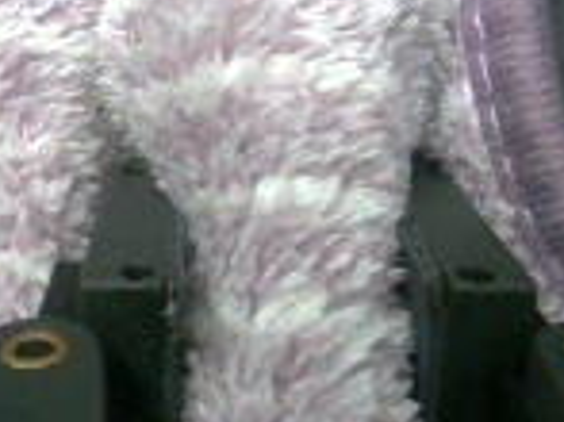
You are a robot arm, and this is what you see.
how far the cloth at column 297, row 243 from pixel column 216, row 163
In centimeters, please. Format: JSON
=> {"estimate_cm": 1.3}
What's the distance from my viewpoint to the cloth at column 297, row 243 (centimeters)? Format: JSON
=> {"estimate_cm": 9.3}
What is the depth value of pixel column 393, row 128 (centimeters)? Format: JSON
=> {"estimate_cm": 10.1}
Checking: how far is pixel column 228, row 377 from my camera right now (centimeters)? Format: JSON
=> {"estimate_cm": 8.9}
Report the point-to-point distance between pixel column 374, row 17 and pixel column 55, row 216. In centimeters, please. Format: JSON
=> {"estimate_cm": 5.0}
More than 20 cm between the camera and pixel column 216, row 163? Format: JSON
=> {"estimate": false}
